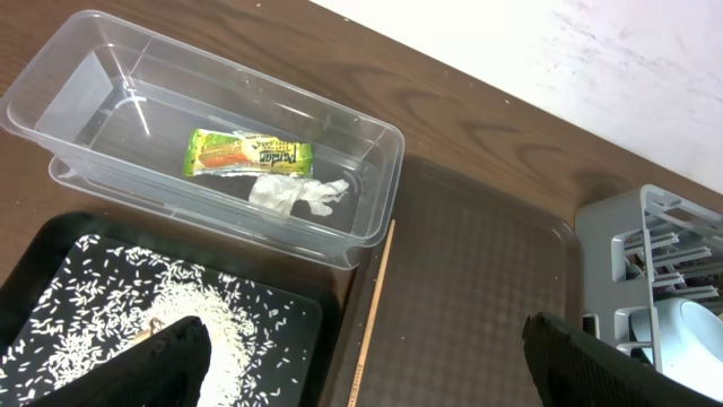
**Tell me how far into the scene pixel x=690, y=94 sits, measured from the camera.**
Its depth is about 518 millimeters.

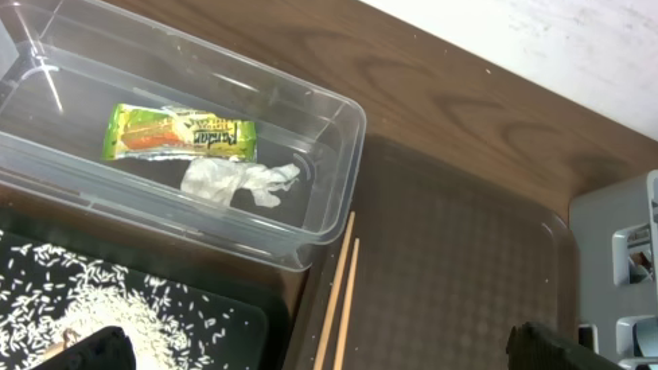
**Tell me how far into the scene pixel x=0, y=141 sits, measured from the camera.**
Its depth is about 289 millimeters.

